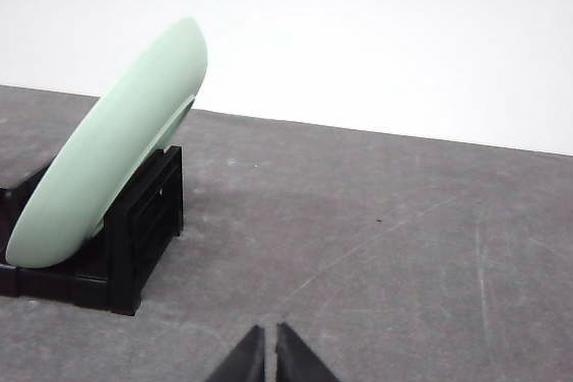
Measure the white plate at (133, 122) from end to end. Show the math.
True span ≈ 17.5 cm
Opposite edges: (17, 265), (201, 37)
Span in the image = √((201 − 17)² + (265 − 37)²) = 293 px
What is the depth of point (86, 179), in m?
0.23
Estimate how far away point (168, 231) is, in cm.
38.6
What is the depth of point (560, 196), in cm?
55.1
